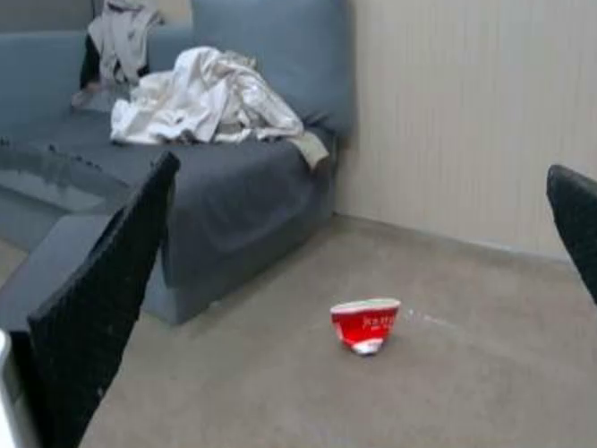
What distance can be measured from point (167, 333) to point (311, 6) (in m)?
0.845

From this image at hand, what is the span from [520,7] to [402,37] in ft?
1.170

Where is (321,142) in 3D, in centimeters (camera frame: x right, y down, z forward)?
(7.7, -20.0, 141.4)

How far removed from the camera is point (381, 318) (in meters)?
0.968

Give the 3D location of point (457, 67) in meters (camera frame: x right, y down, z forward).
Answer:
(0.487, -0.358, 1.282)

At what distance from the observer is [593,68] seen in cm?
108.3

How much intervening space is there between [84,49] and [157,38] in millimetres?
426

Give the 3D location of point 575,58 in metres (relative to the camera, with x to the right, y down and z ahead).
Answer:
(0.748, -0.333, 1.100)

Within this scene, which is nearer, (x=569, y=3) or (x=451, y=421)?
(x=451, y=421)

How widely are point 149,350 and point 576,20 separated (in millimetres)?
1252

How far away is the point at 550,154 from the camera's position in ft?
3.910

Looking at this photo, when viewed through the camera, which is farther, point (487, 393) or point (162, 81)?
point (162, 81)

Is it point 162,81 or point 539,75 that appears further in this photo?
point 162,81

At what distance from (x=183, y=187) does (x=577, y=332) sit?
37.15 inches

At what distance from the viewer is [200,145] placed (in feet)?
4.241

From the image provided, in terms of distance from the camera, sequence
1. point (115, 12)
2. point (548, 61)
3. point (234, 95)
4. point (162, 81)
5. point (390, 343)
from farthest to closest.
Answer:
point (115, 12)
point (162, 81)
point (234, 95)
point (548, 61)
point (390, 343)

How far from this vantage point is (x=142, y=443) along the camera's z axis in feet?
2.693

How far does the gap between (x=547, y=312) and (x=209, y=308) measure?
856mm

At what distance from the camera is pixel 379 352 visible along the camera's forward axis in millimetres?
976

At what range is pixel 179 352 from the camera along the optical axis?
40.72 inches

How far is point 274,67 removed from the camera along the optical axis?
1457mm

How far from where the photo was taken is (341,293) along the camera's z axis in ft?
3.933

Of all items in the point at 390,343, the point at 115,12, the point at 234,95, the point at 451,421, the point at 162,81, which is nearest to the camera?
the point at 451,421
